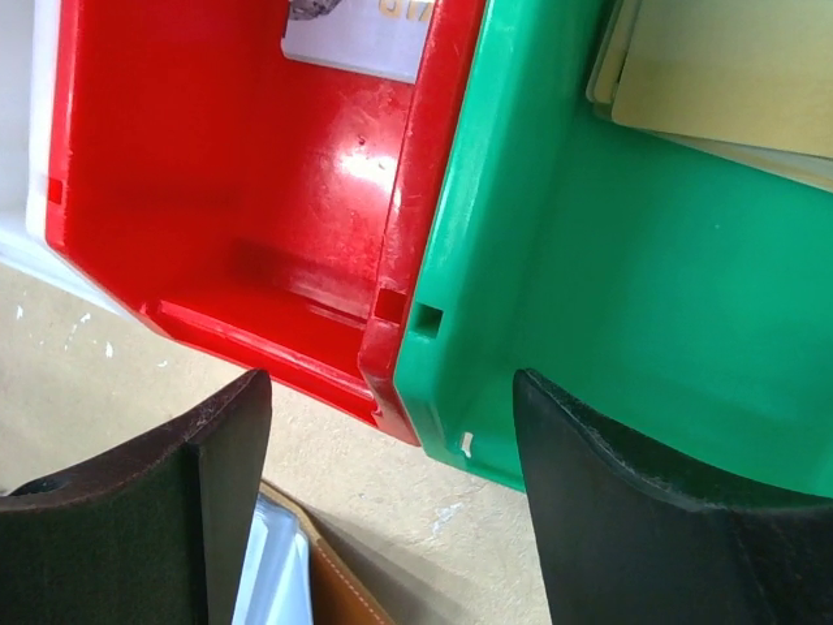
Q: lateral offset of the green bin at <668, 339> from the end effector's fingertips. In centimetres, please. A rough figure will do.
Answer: 9 centimetres right, roughly.
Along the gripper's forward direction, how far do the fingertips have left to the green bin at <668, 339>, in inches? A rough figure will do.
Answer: Approximately 1 inch.
